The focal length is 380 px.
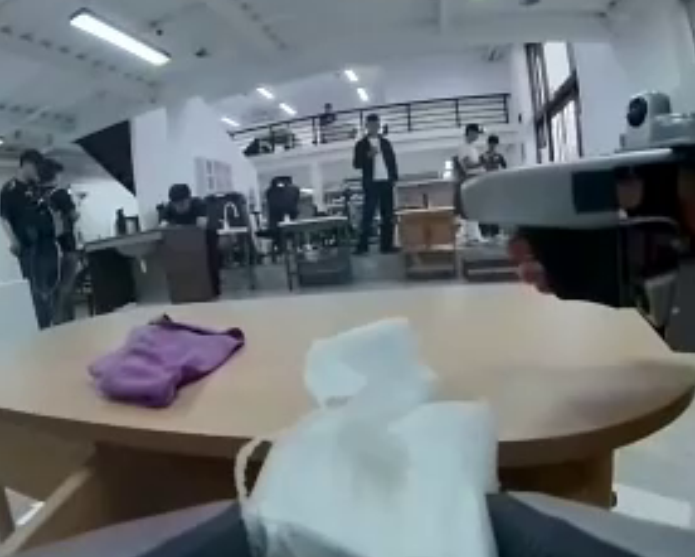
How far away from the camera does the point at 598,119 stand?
4.202m

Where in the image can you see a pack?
(371, 525)

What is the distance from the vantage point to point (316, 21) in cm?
373.5

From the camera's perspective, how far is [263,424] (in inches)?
8.47

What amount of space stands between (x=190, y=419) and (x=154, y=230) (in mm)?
2476

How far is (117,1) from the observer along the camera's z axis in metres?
2.723

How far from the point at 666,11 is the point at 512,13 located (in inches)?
64.43

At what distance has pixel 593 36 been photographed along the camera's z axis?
352.4 cm

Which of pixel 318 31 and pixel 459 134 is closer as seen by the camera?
pixel 318 31

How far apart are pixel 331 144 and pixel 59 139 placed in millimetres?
4000

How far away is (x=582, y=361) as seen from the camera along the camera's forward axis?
0.821 feet

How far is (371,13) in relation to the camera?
12.008 feet

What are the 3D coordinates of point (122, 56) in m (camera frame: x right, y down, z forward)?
(-2.525, -2.518, 3.702)

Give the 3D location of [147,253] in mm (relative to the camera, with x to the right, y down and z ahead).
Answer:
(-1423, -197, 2572)

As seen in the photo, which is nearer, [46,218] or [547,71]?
[46,218]

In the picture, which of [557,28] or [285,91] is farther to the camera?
[285,91]

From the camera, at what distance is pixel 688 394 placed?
0.175 metres

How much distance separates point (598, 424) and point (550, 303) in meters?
0.328
